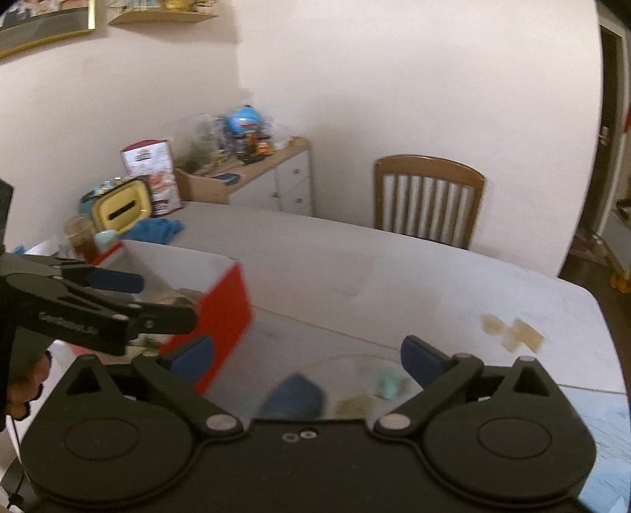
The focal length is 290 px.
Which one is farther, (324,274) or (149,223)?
(149,223)

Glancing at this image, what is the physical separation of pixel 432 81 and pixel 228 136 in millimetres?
878

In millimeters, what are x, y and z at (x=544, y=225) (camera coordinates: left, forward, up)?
(-1012, 968, 195)

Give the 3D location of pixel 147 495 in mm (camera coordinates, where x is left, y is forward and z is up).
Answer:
(27, 32, -37)

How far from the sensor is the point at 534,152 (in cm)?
83.6

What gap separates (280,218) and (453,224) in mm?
760

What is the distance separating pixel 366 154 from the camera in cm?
117.0

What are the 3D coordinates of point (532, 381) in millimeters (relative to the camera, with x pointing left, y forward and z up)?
(-70, 68, -35)

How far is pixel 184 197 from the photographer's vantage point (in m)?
0.87

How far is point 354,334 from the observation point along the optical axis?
40.9cm

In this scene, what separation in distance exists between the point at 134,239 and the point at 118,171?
0.33 meters

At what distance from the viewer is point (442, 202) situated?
42.49 inches

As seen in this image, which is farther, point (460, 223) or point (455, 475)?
point (460, 223)

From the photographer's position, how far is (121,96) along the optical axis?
0.68 meters

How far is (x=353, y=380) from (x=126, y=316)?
28.6cm

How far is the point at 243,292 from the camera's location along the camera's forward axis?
39.7cm

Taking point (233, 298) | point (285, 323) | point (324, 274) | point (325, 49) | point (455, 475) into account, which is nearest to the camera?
point (455, 475)

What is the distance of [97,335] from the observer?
0.11 metres

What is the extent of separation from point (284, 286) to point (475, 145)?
3.179 feet

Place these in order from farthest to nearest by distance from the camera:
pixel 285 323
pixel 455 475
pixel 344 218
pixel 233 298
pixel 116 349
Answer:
pixel 344 218, pixel 285 323, pixel 233 298, pixel 116 349, pixel 455 475

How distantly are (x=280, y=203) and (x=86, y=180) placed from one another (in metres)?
0.72

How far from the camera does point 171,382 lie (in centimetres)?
7.0

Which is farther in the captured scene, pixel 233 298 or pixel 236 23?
pixel 236 23
